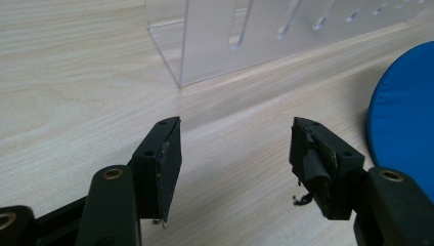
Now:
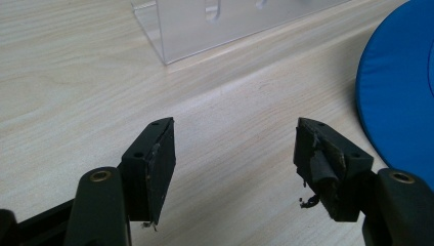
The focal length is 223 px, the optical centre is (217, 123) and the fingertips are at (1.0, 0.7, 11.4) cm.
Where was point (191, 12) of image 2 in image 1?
[216, 39]
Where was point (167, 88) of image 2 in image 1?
[181, 112]
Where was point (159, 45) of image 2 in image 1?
[175, 66]
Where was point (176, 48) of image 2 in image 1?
[194, 70]
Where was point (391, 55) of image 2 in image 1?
[403, 93]
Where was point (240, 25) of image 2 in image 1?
[257, 53]
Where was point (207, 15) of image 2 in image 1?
[229, 43]
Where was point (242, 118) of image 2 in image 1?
[257, 148]
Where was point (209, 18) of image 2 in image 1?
[230, 46]
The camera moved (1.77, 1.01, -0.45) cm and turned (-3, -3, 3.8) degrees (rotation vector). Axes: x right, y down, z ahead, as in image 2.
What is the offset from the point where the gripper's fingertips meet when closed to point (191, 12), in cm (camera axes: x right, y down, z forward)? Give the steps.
Same point in image 1: (216, 39)
Lens distortion: small
With the camera's turn undone = (216, 39) rotated by (3, 3, -3.8) degrees = (222, 25)
Parallax in x = 222 - 191 = 31 px
Pixels from centre = 222 - 217 = 5 px
Depth = (focal length · move right - pixels from centre · move ahead) / parallax = (223 · 1.77 - 5 · (-0.45)) / 31 = (394.71 - (-2.25)) / 31 = 396.96 / 31 = 12.8 cm
Right of the camera = (x - centre x) · depth / focal length = (191 - 217) · 12.8 / 223 = -1.5 cm
Down from the camera = (y - centre y) · depth / focal length = (12 - 123) · 12.8 / 223 = -6.4 cm
From the fingertips = (right, down, depth) - fingertips = (-1.5, -6.4, 12.8) - (1.0, 0.7, 11.4) = (-2.5, -7.1, 1.4) cm
Would closing now pinch that exact spot? no
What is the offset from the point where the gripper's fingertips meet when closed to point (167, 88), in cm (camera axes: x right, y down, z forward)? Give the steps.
Same point in image 1: (181, 112)
Lens distortion: small
With the camera's turn undone = (181, 112) rotated by (3, 3, -3.8) degrees = (192, 102)
Parallax in x = 192 - 167 = 25 px
Pixels from centre = 192 - 217 = -25 px
Depth = (focal length · move right - pixels from centre · move ahead) / parallax = (223 · 1.77 - (-25) · (-0.45)) / 25 = (394.71 - 11.25) / 25 = 383.46 / 25 = 15.3 cm
Right of the camera = (x - centre x) · depth / focal length = (167 - 217) · 15.3 / 223 = -3.4 cm
Down from the camera = (y - centre y) · depth / focal length = (88 - 123) · 15.3 / 223 = -2.4 cm
From the fingertips = (right, down, depth) - fingertips = (-3.4, -2.4, 15.3) - (1.0, 0.7, 11.4) = (-4.4, -3.1, 3.9) cm
Would closing now pinch that exact spot? no
